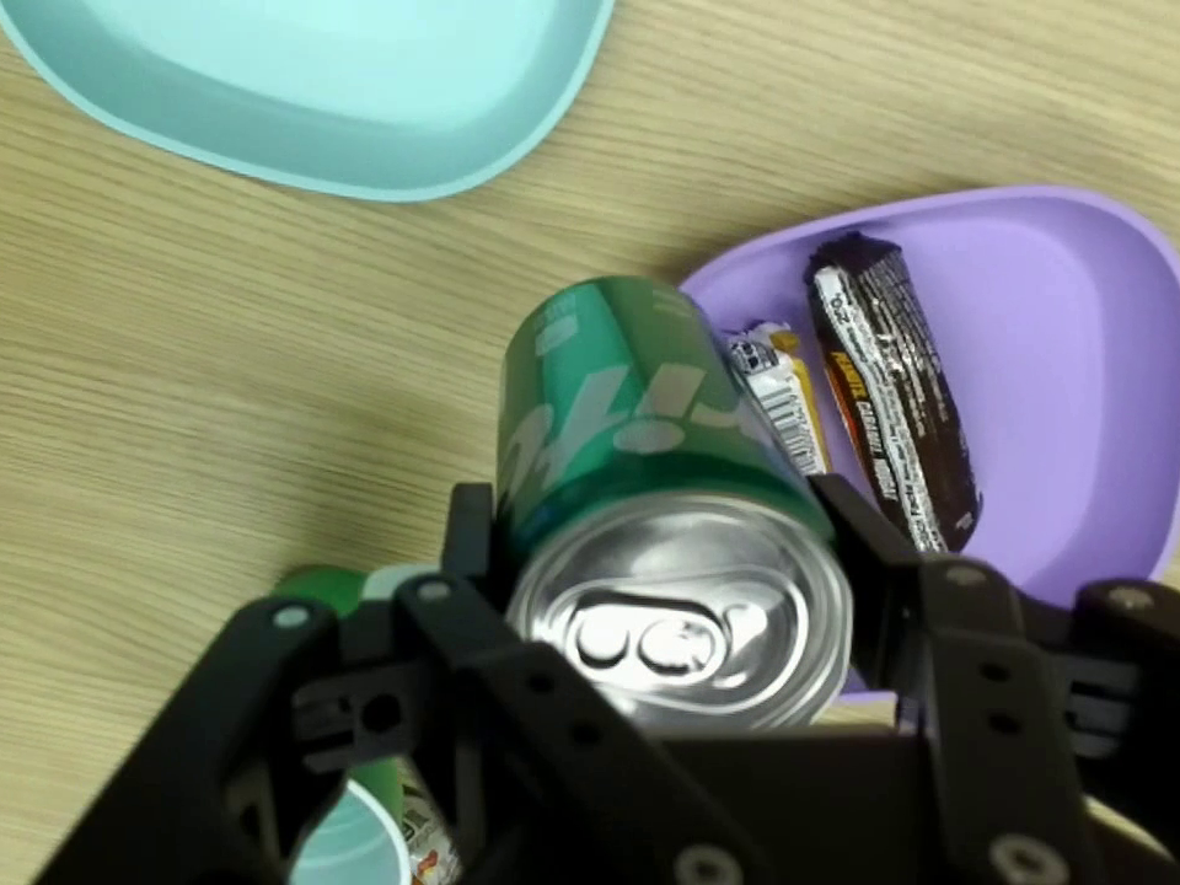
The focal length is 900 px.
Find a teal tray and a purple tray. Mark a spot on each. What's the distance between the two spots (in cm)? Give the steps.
Teal tray: pixel (328, 98), depth ≈ 28.9 cm
Purple tray: pixel (1060, 320), depth ≈ 30.9 cm
Gap in the image plane ≈ 25.8 cm
Depth gap = 30.9 - 28.9 = 2.0 cm
Straight-line distance = √(gap in the image plane² + depth gap²) = √(25.8² + 2.0²) = 25.9 cm
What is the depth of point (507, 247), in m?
0.309
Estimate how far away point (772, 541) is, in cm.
13.0
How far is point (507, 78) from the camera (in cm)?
28.5
